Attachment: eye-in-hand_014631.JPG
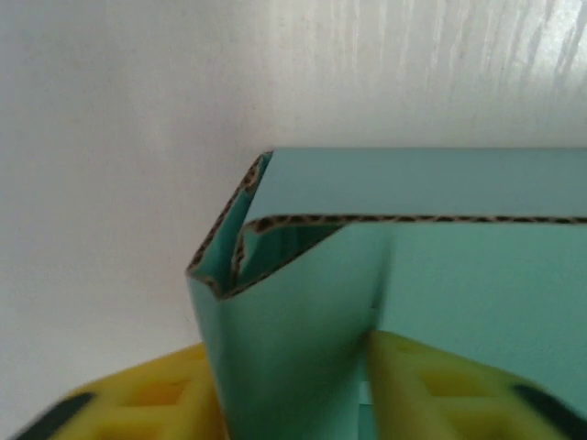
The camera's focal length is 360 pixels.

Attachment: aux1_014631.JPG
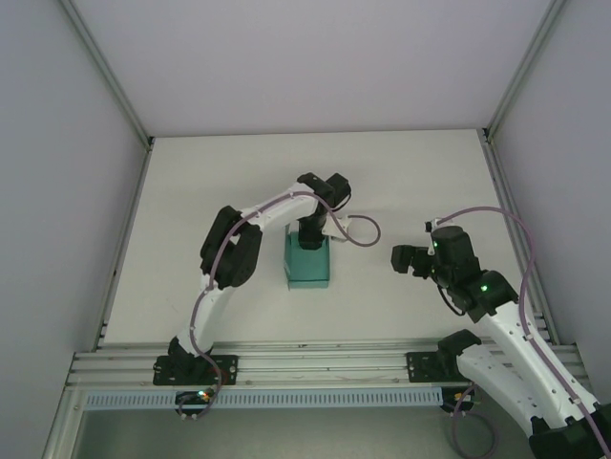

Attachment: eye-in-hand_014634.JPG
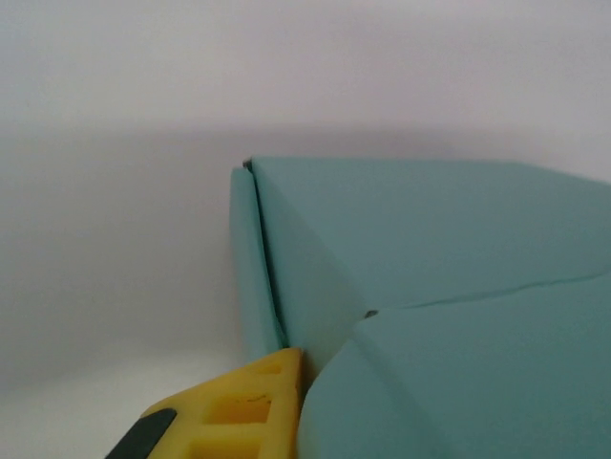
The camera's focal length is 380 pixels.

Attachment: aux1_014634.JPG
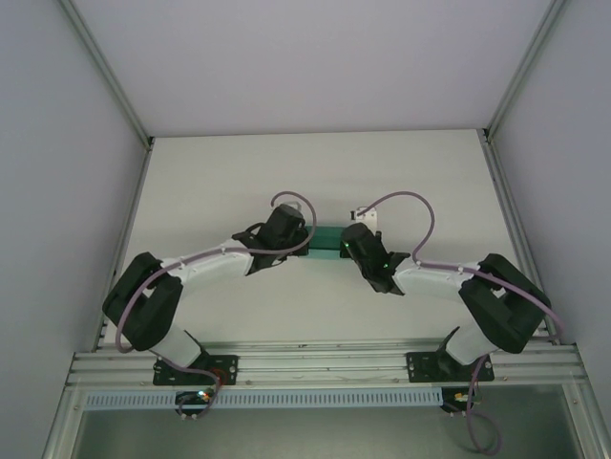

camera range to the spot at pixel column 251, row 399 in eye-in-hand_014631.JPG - 0.062 metres
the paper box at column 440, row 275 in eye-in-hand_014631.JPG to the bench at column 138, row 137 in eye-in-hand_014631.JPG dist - 0.085 metres
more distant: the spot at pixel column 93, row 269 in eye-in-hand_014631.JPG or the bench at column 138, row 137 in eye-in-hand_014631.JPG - The spot at pixel column 93, row 269 in eye-in-hand_014631.JPG
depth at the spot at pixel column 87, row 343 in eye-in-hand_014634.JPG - 0.143 metres
